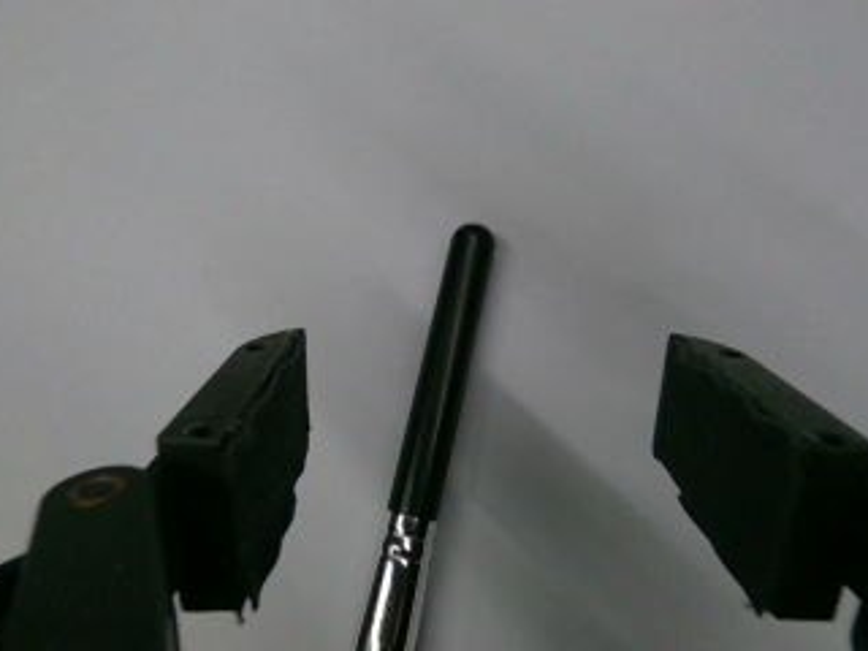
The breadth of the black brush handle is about 1.1 cm.
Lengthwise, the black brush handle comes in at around 7.3 cm.
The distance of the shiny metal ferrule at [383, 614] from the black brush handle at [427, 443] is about 3.9 cm.
